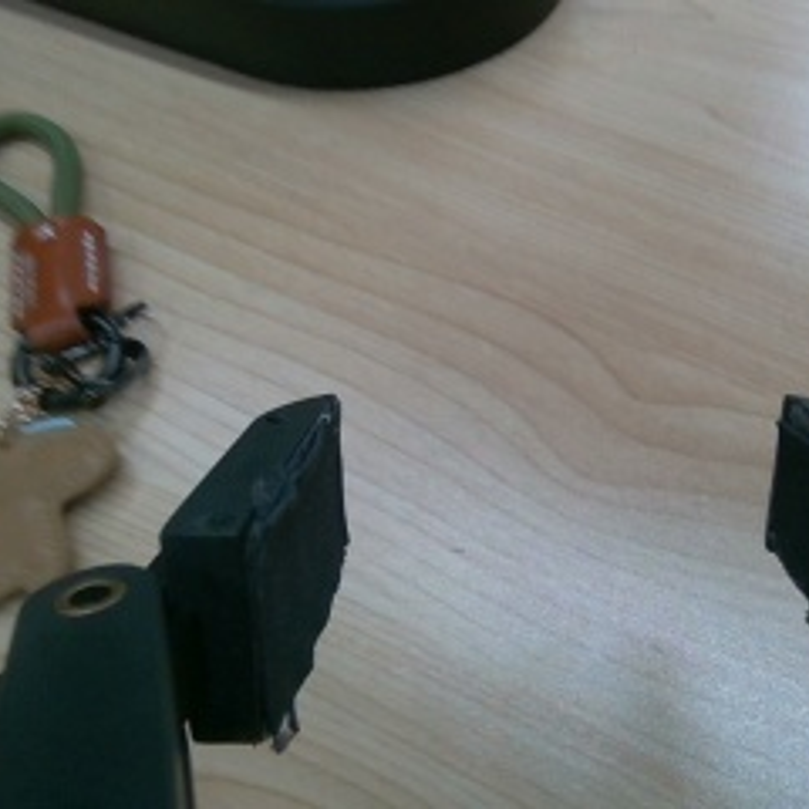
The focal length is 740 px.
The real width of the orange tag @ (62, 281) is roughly 1 inch.
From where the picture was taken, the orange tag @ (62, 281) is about 7 inches away.
